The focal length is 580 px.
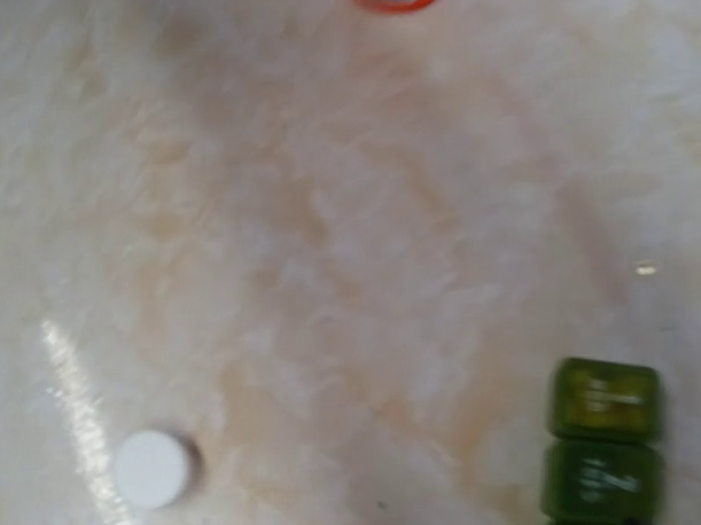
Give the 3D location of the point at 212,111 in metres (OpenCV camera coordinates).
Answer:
(-0.065, -0.071, 0.266)

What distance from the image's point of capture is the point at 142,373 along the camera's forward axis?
0.221 m

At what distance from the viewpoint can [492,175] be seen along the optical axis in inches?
10.10

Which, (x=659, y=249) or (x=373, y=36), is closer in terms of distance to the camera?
(x=659, y=249)

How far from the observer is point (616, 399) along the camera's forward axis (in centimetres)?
19.6

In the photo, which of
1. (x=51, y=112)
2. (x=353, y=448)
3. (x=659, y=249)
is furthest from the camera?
(x=51, y=112)

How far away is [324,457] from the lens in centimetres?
21.1

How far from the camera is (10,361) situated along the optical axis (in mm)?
220

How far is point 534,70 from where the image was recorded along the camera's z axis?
0.918 ft

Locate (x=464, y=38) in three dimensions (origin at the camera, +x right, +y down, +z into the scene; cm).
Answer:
(5.8, -11.5, 28.6)

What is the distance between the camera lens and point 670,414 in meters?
0.218

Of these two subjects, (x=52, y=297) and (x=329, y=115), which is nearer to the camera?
(x=52, y=297)

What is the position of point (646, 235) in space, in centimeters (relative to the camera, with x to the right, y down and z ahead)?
(13.4, -1.2, 24.7)

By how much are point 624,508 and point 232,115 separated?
230mm

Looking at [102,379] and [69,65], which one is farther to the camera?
[69,65]

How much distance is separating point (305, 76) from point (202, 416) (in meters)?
0.164

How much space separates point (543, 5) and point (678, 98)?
0.088 m

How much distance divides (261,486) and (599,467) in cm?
12.1

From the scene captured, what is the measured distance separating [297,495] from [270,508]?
11 millimetres

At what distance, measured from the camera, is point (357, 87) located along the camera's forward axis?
0.273 metres

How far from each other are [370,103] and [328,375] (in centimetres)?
12.8

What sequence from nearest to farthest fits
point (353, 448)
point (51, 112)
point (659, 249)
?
point (353, 448) < point (659, 249) < point (51, 112)

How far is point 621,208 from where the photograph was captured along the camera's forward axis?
25.2cm
